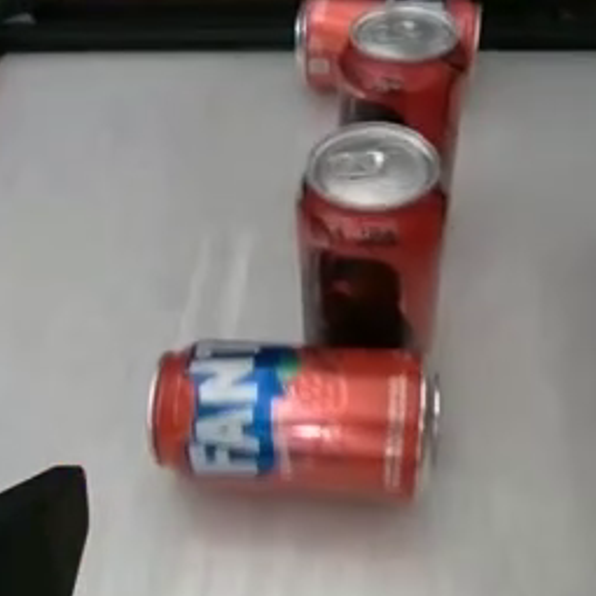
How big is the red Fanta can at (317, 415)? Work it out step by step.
Real size ≈ 11.5 cm
Edges: (151, 399), (425, 427)
Apparent size = √((425 − 151)² + (427 − 399)²) = 275 px
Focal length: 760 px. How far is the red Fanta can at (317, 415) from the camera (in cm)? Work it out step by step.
Depth = focal length × real size / apparent size = 760 × 11.5 / 275 = 31.8 cm
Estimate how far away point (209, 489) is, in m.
0.361
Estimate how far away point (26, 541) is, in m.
0.086
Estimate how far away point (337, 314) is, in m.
0.340
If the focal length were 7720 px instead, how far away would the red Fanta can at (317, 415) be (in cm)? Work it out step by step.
Depth = focal length × real size / apparent size = 7720 × 11.5 / 275 = 322.8 cm
